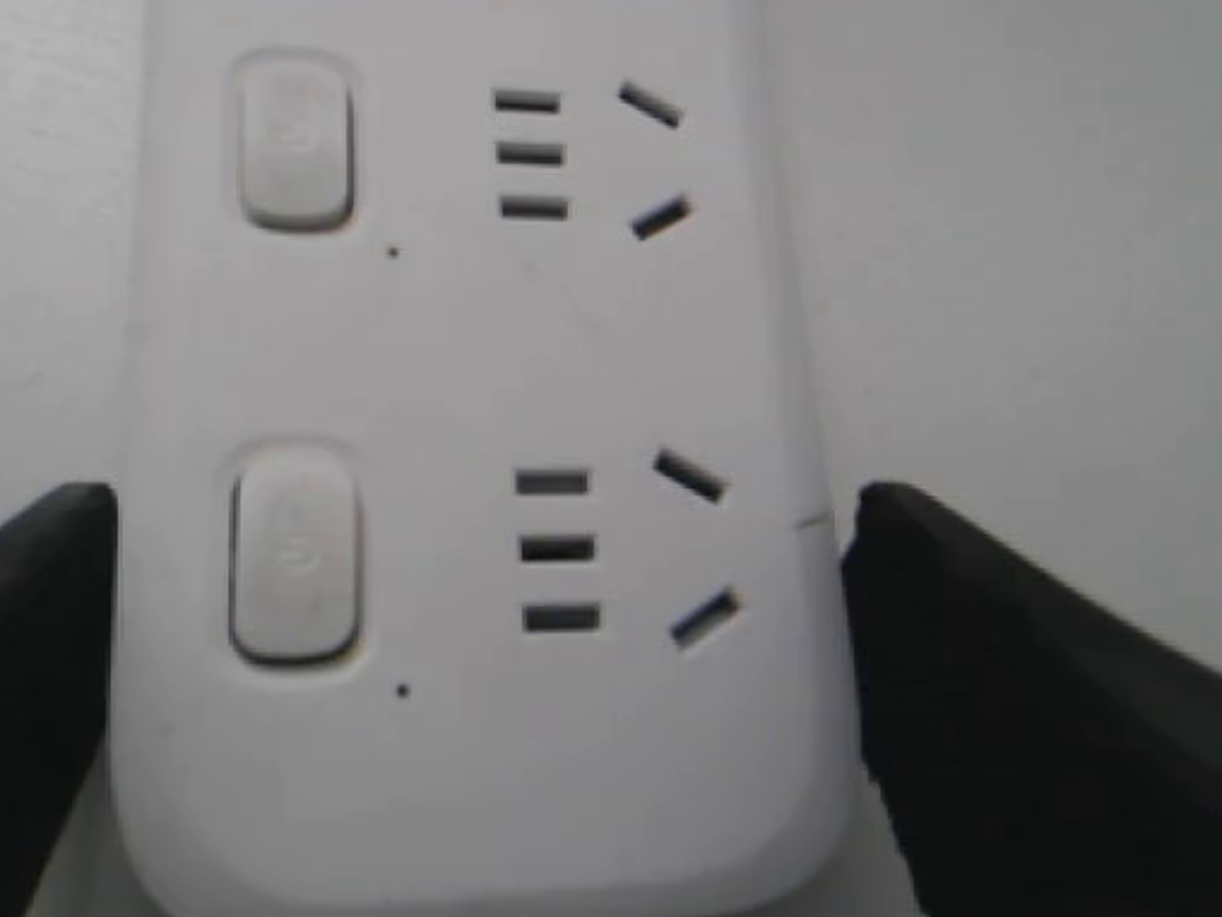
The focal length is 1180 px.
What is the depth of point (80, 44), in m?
0.147
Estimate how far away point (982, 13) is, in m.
0.177
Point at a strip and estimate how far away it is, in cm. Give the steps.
Pixel: (484, 263)
Opposite edges: (131, 356), (804, 356)
Span in the image = 804 - 131 = 673 px
Physical span ~ 6.9 cm
Depth = focal length * physical span / span in the image = 1180 * 6.9 / 673 = 12.1 cm
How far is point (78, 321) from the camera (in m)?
0.136
